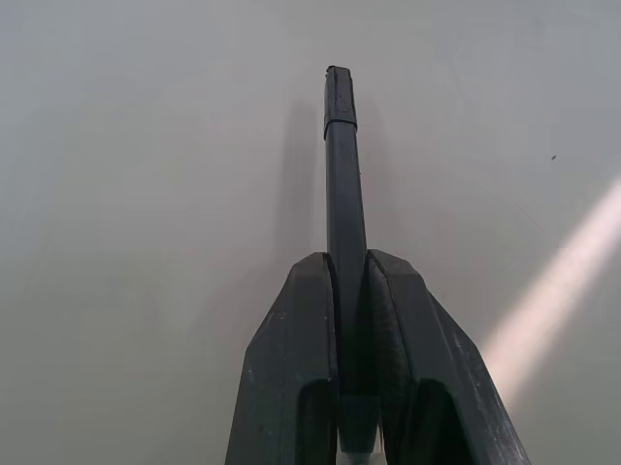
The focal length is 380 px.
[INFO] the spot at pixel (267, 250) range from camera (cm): 12.5
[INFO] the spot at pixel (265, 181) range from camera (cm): 14.2
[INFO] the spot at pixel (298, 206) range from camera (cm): 13.7
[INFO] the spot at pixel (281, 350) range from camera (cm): 6.3
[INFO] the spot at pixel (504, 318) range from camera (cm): 12.0
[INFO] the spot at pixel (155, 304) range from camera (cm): 11.0
